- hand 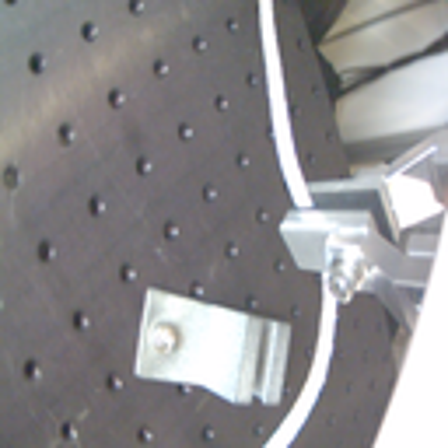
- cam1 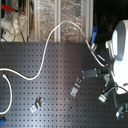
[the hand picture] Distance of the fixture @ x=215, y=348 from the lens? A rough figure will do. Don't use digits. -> one hundred sixty-four millimetres
